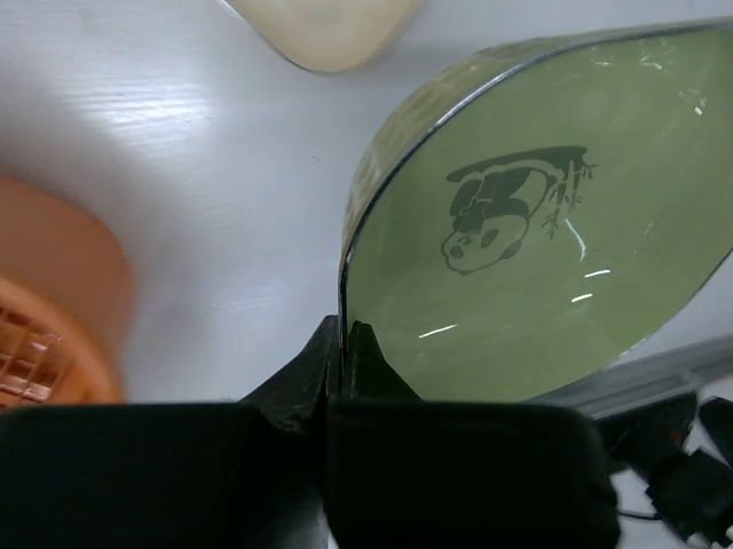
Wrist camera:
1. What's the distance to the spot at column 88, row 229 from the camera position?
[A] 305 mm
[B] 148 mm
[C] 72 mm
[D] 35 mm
[A] 305 mm
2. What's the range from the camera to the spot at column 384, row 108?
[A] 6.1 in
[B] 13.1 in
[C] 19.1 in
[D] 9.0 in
[B] 13.1 in
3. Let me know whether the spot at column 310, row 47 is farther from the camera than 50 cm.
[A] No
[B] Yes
[A] No
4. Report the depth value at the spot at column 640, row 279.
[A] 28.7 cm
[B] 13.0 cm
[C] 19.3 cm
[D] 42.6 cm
[C] 19.3 cm
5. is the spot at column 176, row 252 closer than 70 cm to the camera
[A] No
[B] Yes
[B] Yes
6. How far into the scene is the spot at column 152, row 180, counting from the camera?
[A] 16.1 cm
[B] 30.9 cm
[B] 30.9 cm
